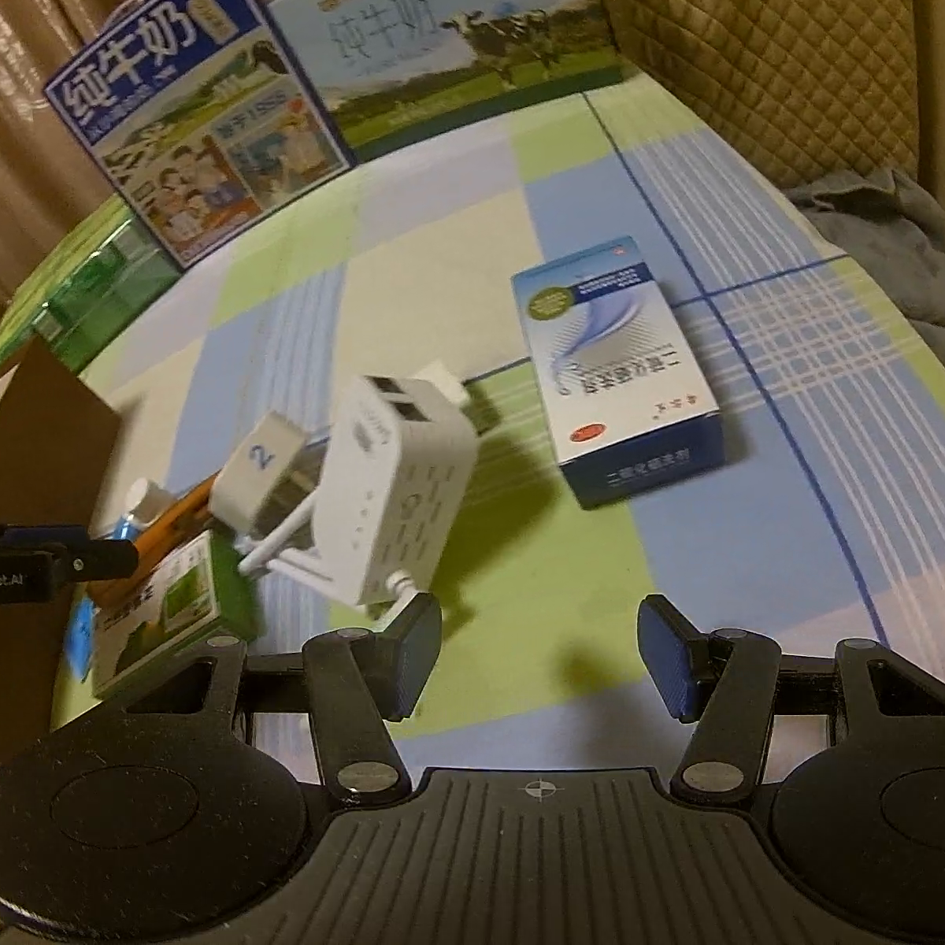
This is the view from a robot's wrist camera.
Q: For a two-finger grasp, how wide is the blue medicine box? Round it.
A: Roughly 6 cm.
Q: How far into the scene is the blue medicine box, counting from the camera? Round it.
A: The blue medicine box sits about 23 cm away.
Q: Seen from the camera, which is farther off, the quilted cushion or the milk cartons?
A: The more distant is the quilted cushion.
Q: I'd like to know the distance between the quilted cushion at (761, 41) and the milk cartons at (193, 116). Round it.
A: Close to 60 cm.
